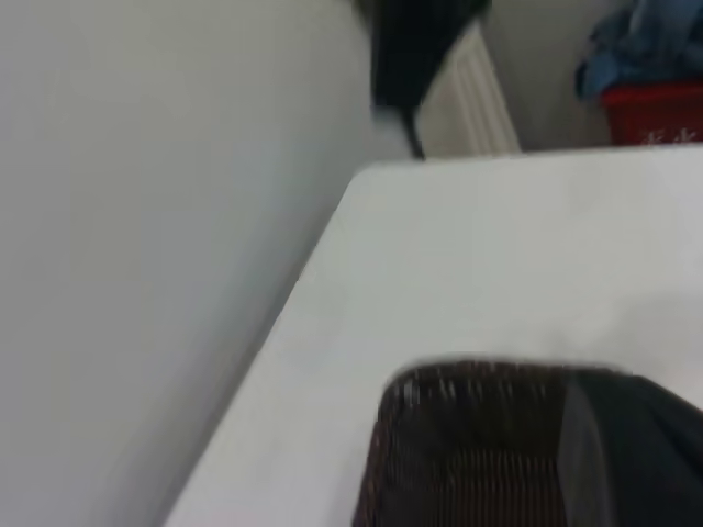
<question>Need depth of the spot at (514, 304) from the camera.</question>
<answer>~758 mm</answer>
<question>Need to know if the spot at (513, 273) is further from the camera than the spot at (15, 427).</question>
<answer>Yes</answer>
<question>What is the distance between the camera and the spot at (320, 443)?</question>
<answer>~728 mm</answer>
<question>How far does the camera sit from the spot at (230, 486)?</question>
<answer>~730 mm</answer>
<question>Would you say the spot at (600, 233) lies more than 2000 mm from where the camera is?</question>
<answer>No</answer>
